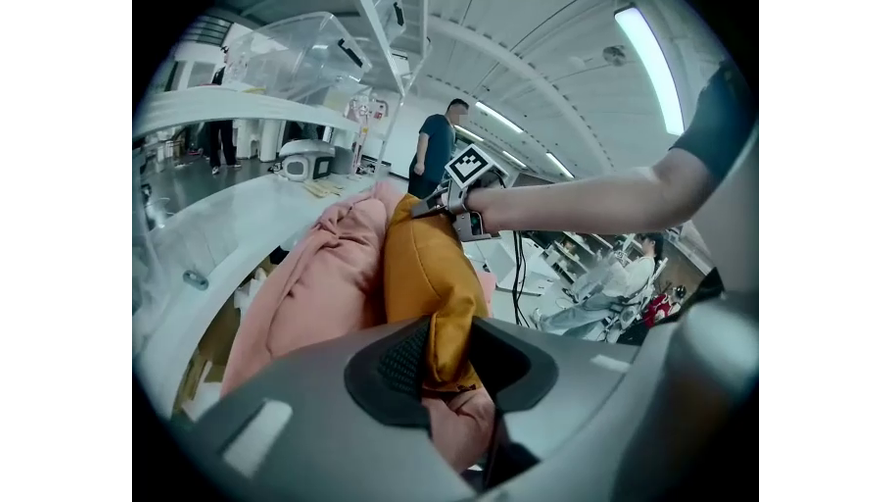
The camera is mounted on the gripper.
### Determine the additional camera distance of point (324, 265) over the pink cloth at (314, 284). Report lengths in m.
0.022 metres

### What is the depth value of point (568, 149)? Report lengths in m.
2.708 metres

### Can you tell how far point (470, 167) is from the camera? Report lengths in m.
0.218 metres

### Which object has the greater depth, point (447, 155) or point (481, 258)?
Point (481, 258)

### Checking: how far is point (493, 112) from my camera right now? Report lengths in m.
2.426 metres

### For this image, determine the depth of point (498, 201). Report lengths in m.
0.212 metres

